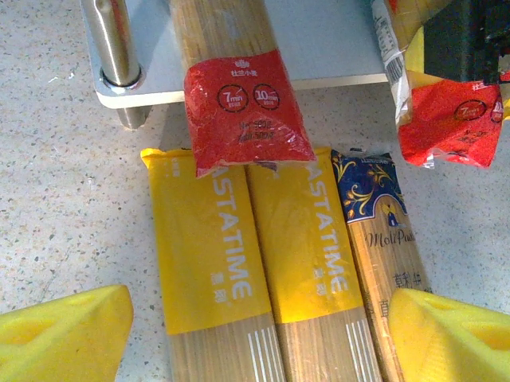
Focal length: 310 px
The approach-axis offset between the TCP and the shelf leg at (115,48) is 14.2 centimeters.
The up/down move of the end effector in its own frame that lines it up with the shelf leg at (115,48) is 6.5 centimeters up.
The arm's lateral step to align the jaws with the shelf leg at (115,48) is 9.1 centimeters to the left.
